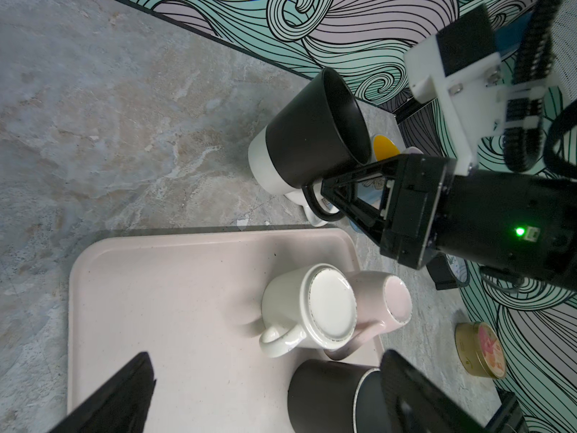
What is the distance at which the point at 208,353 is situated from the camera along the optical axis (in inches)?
9.58

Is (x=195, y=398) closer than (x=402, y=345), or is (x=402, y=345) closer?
(x=195, y=398)

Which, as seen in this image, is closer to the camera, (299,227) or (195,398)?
(195,398)

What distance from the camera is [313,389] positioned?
259mm

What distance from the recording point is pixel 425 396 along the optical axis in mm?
71

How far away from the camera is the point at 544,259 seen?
141 millimetres

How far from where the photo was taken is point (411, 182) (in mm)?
160

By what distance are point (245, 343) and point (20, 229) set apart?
236 millimetres

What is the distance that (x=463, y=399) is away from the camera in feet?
1.594

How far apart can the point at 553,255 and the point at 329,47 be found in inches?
21.44

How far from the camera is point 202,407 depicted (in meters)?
0.224

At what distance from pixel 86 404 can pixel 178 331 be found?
0.623 feet

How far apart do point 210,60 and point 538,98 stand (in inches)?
15.73

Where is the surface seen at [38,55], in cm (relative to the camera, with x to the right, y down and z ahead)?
(-27.1, -16.3, 24.1)

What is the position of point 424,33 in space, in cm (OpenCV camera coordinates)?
(29.7, -37.8, 58.1)

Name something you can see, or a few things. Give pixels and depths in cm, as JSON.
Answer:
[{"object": "black mug", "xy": [302, 146], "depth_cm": 22.5}, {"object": "tabletop", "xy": [74, 112], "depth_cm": 24.5}]

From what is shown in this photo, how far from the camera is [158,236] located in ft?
0.789
